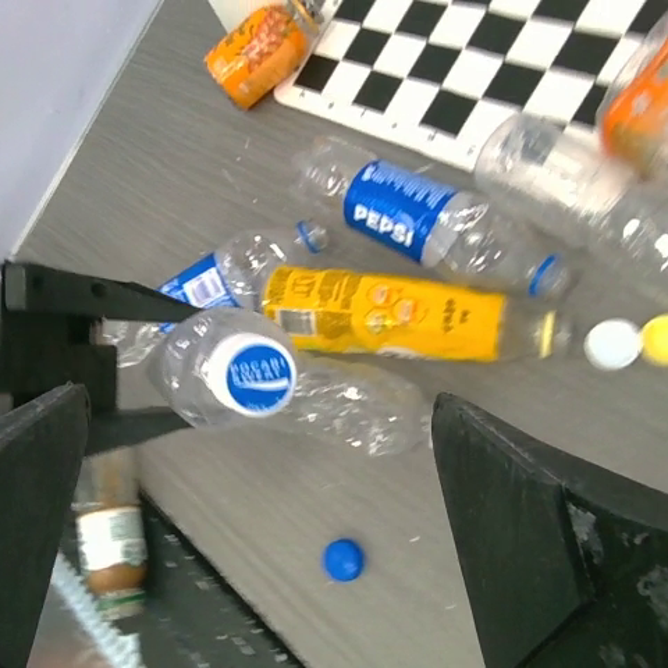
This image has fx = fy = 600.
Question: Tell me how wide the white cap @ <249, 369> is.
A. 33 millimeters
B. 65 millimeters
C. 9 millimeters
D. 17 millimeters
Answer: A

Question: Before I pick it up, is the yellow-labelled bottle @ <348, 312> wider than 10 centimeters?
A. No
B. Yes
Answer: A

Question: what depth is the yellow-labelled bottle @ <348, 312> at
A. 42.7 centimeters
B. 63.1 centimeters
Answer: A

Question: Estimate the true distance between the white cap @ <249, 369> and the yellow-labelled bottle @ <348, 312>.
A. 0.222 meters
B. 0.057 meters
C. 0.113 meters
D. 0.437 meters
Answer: A

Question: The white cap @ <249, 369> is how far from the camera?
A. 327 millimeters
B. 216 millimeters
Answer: B

